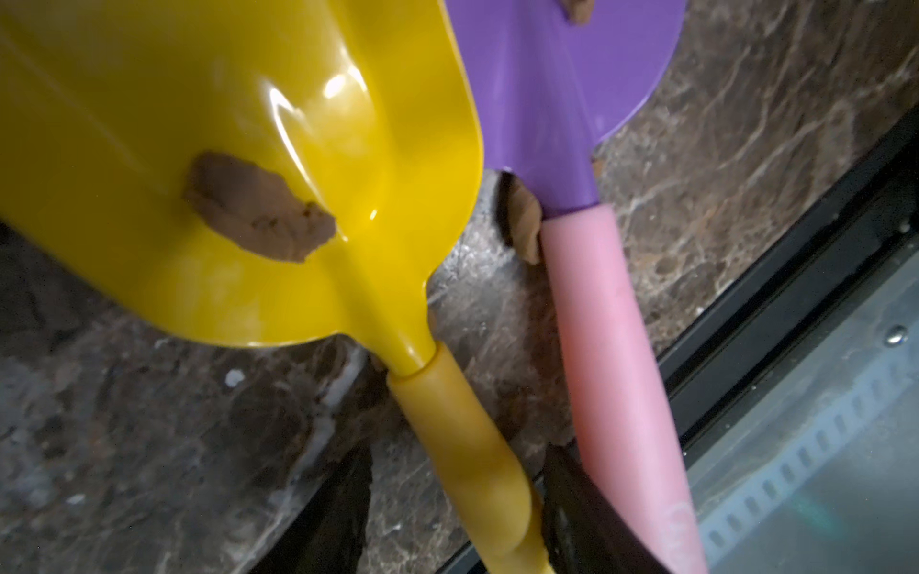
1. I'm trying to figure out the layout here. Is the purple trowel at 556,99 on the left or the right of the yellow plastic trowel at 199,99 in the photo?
right
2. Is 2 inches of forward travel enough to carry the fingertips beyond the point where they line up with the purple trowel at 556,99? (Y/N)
Y
